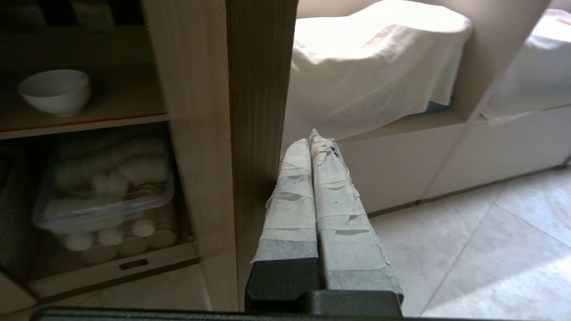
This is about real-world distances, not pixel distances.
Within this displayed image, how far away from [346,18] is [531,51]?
0.565 metres

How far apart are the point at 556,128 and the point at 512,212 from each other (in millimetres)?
356

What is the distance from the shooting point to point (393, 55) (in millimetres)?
689

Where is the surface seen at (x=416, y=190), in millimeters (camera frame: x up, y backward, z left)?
(-104, -1053, -474)

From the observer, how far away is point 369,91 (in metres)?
0.728

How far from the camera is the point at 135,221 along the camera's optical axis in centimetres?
73.4

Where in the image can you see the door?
[261,112]

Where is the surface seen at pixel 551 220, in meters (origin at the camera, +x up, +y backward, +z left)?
(-0.230, -1.111, -1.035)

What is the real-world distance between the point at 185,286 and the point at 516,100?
46.65 inches

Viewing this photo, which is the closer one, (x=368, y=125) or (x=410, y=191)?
(x=368, y=125)

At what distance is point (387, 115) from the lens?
798 mm

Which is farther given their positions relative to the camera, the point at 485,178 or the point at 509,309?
the point at 485,178

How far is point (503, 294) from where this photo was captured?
2.901 ft

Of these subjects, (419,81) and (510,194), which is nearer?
(419,81)

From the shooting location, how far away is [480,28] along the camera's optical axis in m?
0.731

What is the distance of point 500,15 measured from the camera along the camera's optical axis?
68.7 cm

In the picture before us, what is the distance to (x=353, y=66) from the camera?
0.670m

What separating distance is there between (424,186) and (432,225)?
6.18 inches
